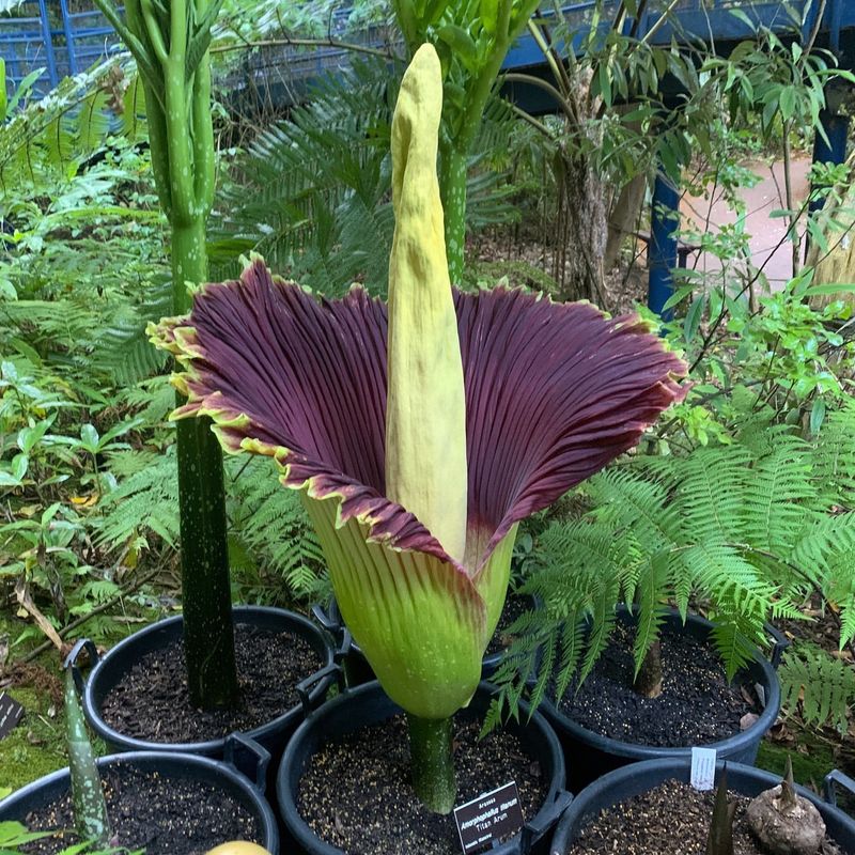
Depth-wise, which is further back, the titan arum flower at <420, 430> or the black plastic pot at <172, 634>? black plastic pot
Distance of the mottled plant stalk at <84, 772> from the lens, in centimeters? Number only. 224.7
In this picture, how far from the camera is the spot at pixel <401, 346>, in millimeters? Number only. 2189
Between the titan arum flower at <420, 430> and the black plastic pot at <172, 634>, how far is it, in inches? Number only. 45.9
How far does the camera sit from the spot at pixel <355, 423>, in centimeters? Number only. 250.9
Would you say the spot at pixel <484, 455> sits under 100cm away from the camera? no
